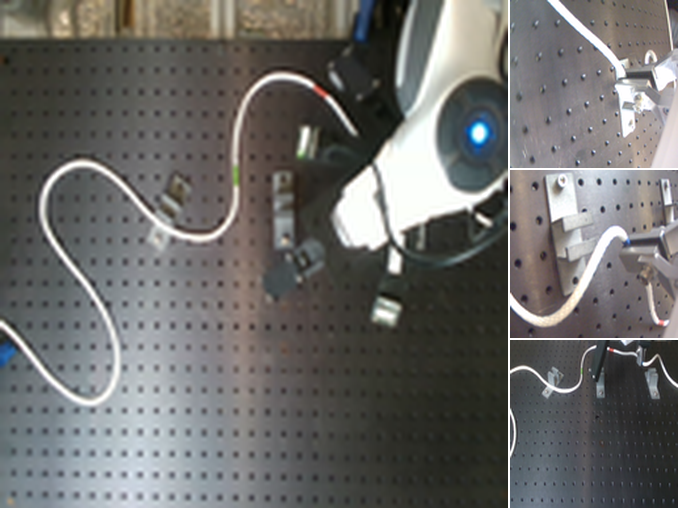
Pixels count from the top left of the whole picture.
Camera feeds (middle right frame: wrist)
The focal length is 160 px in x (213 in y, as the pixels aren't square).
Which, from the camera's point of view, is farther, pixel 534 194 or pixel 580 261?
pixel 580 261

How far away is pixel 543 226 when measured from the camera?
0.138 metres

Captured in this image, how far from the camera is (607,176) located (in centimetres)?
17.9

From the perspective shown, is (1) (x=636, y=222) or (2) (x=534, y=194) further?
(1) (x=636, y=222)

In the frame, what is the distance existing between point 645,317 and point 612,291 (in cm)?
7.8

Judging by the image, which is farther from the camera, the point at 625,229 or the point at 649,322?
the point at 649,322

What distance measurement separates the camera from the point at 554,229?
0.141 m

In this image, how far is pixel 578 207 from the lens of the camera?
6.24 inches

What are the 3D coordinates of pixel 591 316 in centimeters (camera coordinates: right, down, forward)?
(-0.3, 5.1, 17.0)

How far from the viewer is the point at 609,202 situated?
181 mm

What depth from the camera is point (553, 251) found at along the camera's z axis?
0.144 m

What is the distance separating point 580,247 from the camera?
0.129m

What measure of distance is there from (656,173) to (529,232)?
0.214 meters

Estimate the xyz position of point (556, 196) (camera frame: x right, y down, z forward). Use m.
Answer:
(-0.035, -0.040, 0.141)

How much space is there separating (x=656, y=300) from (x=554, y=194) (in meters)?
0.199

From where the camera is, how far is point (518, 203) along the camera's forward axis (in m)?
0.124

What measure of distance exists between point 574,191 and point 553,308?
8.7cm
